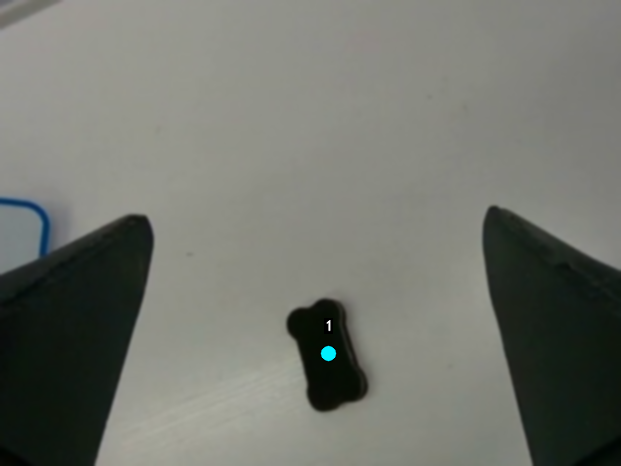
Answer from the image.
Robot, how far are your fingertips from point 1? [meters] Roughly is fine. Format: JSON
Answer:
{"result_m": 0.28}
